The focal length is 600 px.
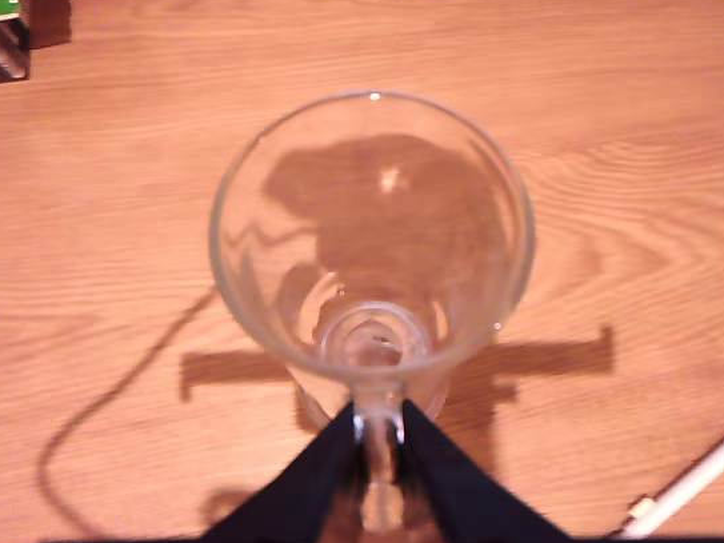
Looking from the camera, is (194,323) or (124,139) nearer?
(194,323)

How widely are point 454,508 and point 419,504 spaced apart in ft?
0.050

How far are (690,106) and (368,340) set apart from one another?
0.216m

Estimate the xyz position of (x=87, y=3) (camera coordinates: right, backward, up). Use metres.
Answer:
(-0.145, -0.327, 0.142)

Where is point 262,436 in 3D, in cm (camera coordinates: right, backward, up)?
(-4.5, -27.2, -7.5)

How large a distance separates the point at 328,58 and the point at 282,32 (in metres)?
0.029

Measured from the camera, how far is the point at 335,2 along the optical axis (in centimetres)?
32.3

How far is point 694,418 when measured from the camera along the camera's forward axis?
26.9 centimetres

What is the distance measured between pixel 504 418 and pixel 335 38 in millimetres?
209

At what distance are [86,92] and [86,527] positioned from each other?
212mm

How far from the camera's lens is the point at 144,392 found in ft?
0.910

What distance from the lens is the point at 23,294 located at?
0.290m

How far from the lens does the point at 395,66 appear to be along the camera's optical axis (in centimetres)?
31.3

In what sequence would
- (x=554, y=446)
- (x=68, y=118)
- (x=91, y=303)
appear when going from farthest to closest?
(x=68, y=118), (x=91, y=303), (x=554, y=446)

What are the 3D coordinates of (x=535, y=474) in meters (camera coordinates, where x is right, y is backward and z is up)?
(0.077, -0.265, -0.090)

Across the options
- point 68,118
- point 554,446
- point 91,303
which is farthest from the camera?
point 68,118

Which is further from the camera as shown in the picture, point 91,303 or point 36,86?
point 36,86

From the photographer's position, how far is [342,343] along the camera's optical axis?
203 mm

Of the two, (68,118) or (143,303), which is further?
(68,118)

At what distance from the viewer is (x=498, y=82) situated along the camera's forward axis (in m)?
0.309

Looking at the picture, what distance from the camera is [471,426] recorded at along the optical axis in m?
0.271

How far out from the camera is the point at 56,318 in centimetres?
28.7

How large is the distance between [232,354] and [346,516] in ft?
0.622
